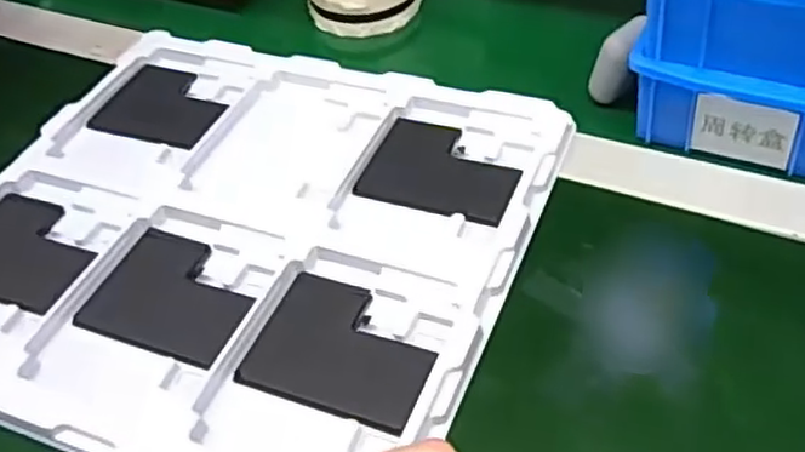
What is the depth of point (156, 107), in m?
0.530
